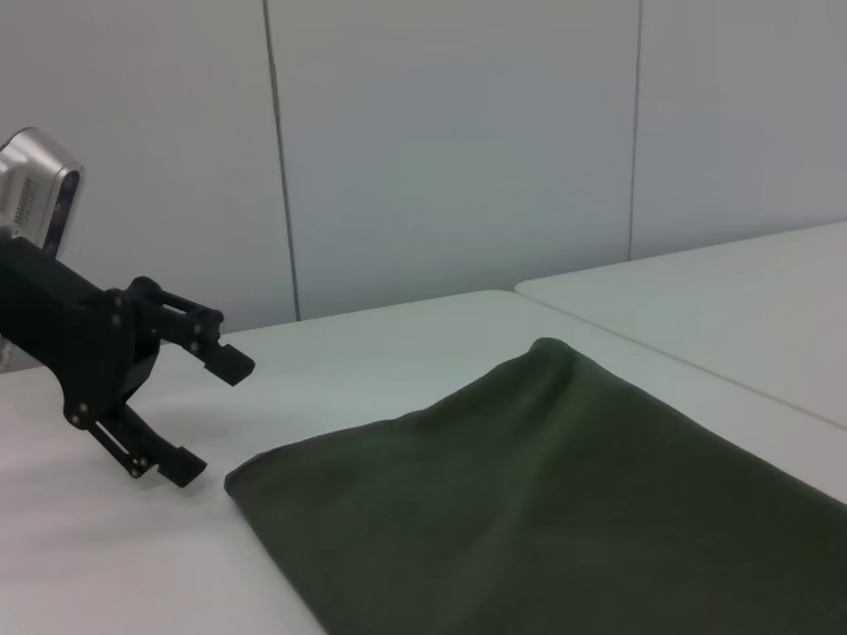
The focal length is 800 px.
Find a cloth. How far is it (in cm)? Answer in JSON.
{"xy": [551, 502], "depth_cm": 40.5}
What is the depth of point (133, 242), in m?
0.72
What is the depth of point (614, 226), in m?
0.93
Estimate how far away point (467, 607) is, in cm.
33.2
